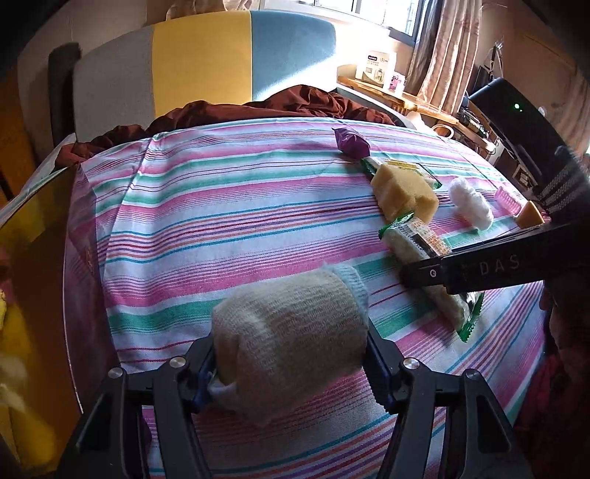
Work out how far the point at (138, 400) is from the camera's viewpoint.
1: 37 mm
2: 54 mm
2
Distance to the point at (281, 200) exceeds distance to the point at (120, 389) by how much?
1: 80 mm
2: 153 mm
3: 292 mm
2
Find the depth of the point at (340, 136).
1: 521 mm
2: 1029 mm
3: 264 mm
3
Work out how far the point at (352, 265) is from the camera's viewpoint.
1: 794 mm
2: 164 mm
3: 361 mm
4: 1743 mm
2
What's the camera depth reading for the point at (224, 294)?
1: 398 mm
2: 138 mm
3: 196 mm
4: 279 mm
2
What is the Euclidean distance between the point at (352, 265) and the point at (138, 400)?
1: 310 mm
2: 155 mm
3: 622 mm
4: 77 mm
2
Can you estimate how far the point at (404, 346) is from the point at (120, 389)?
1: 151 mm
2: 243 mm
1
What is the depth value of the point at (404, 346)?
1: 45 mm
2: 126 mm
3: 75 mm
2
